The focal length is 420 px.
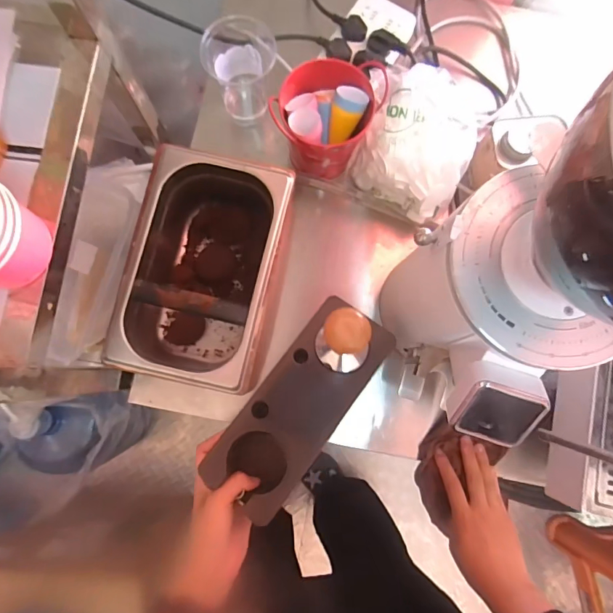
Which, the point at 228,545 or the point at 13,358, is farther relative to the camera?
the point at 228,545

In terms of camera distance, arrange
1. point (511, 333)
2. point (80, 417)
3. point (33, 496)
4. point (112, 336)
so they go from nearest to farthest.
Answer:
1. point (511, 333)
2. point (112, 336)
3. point (80, 417)
4. point (33, 496)

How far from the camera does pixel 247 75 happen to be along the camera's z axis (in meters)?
0.568

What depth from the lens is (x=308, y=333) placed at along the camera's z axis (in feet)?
1.523

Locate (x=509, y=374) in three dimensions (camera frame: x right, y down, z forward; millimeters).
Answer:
(164, 55, 346)

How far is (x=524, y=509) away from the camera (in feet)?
4.278

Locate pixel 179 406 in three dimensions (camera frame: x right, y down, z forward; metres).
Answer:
(-0.168, 0.132, 0.547)

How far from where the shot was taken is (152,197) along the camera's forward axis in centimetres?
48.8

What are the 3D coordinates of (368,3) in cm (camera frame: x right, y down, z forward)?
(9.0, -44.1, 62.4)

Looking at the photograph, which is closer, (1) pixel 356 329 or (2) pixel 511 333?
(2) pixel 511 333

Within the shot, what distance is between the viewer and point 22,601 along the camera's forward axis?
78.6 centimetres

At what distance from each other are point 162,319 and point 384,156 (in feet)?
1.160

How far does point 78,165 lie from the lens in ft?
1.214

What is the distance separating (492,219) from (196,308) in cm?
31.1

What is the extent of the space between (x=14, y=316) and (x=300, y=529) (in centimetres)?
114.8

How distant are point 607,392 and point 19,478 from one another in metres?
1.470

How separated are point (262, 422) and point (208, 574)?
149 mm

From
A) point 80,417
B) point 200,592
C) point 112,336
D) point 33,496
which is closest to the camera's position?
point 200,592

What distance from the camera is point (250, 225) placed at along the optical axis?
0.566 m

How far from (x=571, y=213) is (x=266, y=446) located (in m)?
0.387

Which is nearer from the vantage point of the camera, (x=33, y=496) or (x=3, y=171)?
(x=3, y=171)

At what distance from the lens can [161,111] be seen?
1.063 metres

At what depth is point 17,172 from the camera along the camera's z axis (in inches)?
14.41
